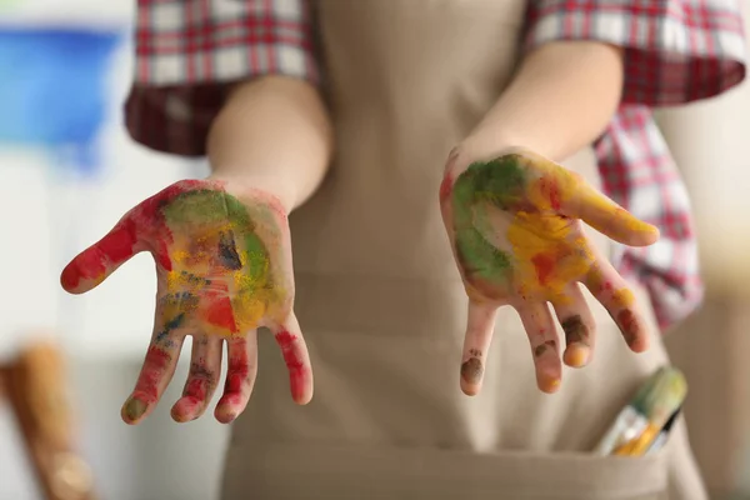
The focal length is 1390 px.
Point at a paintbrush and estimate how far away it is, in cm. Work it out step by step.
Pixel: (645, 414)
Endpoints: (611, 454), (681, 373)
Size in the image = sqrt((681 - 611)^2 + (454 - 373)^2) = 107 px
True size: about 6.5 cm
Distance from the camera = focal length * true size / size in the image = 1390 * 6.5 / 107 = 84.4 cm
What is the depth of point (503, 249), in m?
0.634
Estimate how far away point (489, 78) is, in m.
0.847
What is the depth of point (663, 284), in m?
0.939
